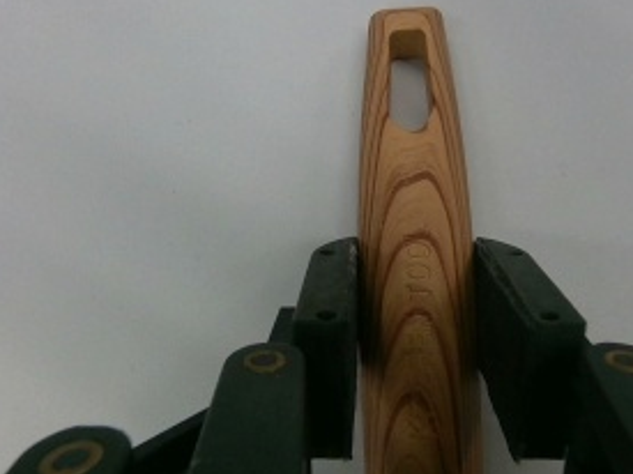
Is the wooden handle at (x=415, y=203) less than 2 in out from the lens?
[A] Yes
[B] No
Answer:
B
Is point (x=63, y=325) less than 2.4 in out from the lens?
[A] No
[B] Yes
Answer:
A
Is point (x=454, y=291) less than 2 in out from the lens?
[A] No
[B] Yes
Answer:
A
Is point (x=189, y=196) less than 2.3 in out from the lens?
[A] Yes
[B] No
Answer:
B
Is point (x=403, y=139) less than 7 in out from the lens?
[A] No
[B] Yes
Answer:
B
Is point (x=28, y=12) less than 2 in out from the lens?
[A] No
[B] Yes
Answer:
A
